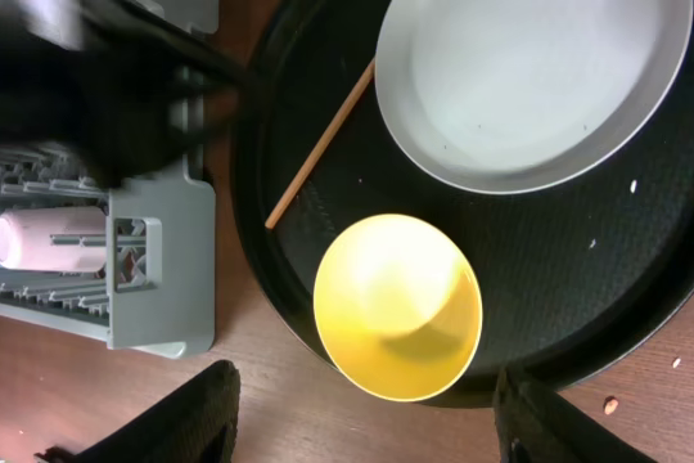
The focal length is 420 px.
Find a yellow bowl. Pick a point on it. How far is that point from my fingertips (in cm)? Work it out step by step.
Where the fingertips would meet: pixel (363, 383), depth ≈ 9.5 cm
Yellow bowl: pixel (397, 296), depth ≈ 30.4 cm
Ahead = object depth - fingertip depth = 30.4 - 9.5 = 20.9 cm
Right of the fingertips ≈ 2.5 cm
Down from the fingertips ≈ 1.3 cm
Total distance = √(ahead² + right² + down²) = √(20.9² + 2.5² + 1.3²) = 21.1 cm
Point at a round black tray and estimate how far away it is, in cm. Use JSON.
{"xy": [591, 252], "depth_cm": 25.8}
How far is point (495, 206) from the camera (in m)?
0.287
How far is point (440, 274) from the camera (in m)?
0.285
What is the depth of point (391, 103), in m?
0.313
